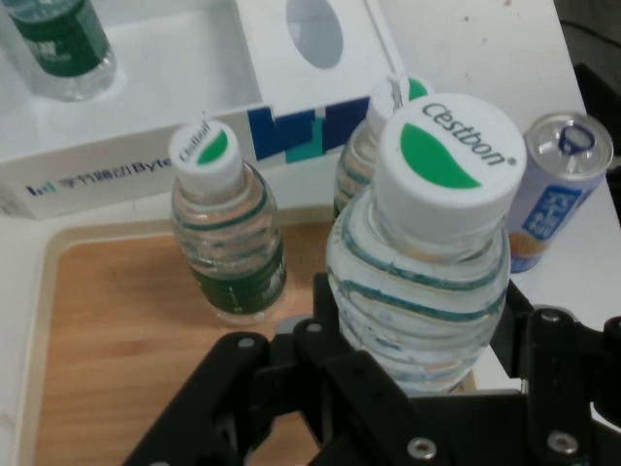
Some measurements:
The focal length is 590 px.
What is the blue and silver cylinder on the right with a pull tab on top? It is a drink can.
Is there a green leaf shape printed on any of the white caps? Yes, there is a green leaf shape on the white caps.
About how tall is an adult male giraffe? About 5 to 5.5 metres
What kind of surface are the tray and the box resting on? A white tabletop
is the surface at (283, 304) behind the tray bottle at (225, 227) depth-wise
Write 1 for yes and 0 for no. 1
